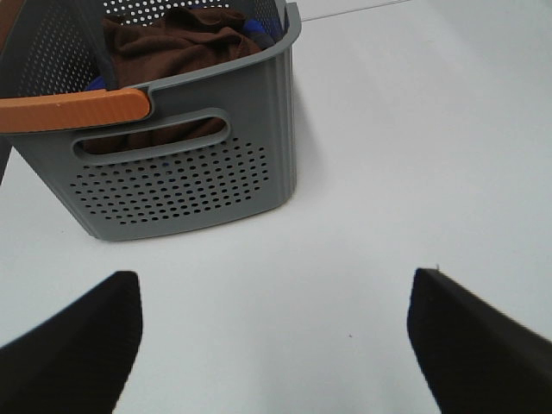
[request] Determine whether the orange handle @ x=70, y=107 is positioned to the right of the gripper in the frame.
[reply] Nope.
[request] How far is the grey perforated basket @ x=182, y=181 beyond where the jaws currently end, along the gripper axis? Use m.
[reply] 0.259
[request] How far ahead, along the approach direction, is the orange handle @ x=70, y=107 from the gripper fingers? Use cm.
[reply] 19.4
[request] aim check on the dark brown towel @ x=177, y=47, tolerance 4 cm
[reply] Nope.
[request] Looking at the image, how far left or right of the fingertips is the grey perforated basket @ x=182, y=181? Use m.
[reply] 0.079 left
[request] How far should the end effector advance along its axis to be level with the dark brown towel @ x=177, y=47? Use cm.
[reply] 38.0
